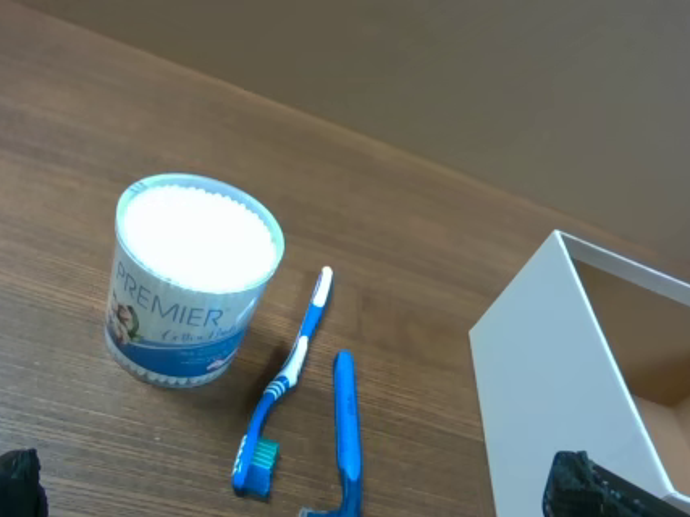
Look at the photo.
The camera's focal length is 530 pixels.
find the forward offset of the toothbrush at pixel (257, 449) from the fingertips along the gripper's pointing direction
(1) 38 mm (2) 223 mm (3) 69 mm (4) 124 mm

4

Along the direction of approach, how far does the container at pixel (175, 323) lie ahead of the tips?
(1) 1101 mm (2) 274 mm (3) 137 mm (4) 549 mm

3

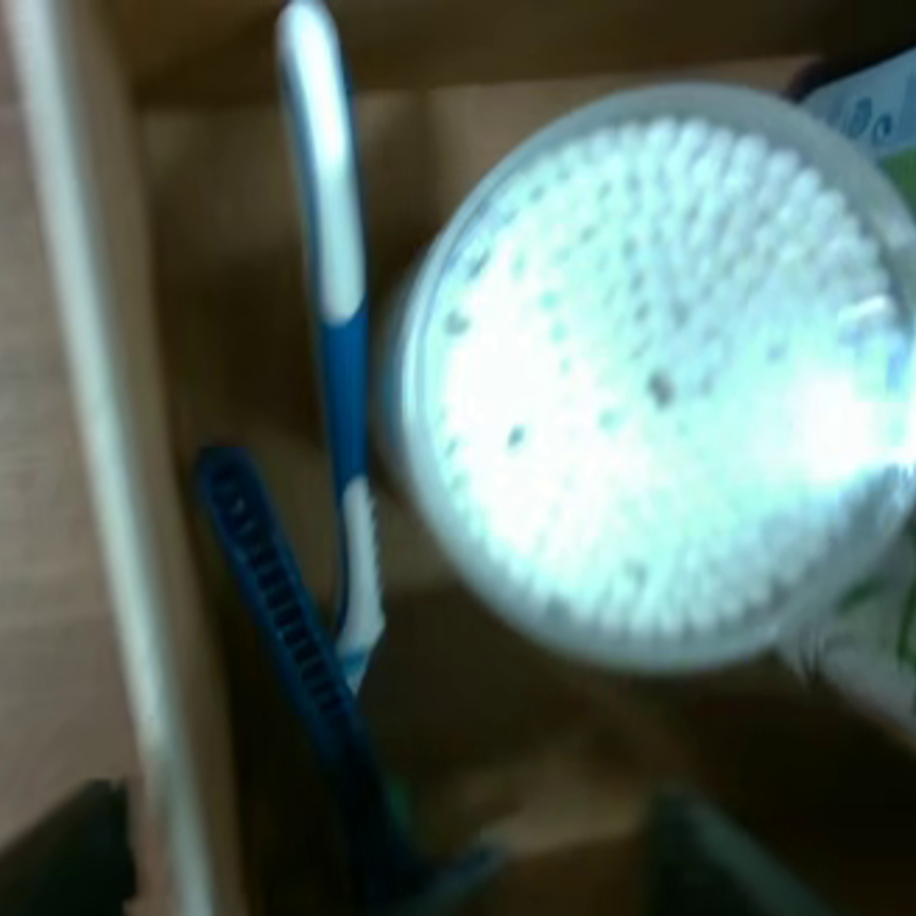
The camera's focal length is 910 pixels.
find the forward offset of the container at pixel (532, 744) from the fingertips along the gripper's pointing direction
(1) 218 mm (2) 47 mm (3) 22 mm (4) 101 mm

4

